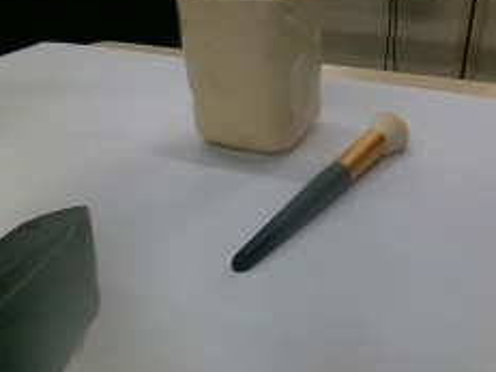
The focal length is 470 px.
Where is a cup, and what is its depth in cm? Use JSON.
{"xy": [252, 22], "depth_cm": 28.5}
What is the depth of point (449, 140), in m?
0.343
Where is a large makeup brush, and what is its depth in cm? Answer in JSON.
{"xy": [383, 140], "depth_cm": 31.7}
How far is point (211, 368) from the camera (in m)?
0.189
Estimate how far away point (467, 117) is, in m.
0.374
